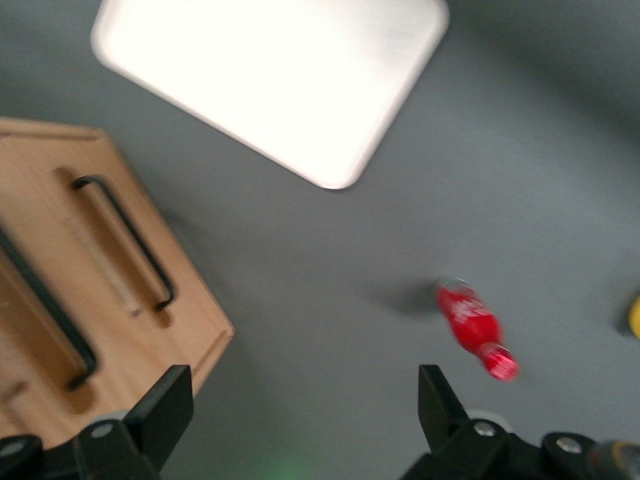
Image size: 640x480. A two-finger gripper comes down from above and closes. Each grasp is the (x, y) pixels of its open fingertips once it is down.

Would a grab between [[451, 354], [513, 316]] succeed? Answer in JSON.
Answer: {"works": false, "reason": "slips"}

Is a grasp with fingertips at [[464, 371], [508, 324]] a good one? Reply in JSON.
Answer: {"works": true}

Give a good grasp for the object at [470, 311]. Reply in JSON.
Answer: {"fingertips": [[463, 369], [514, 328]]}

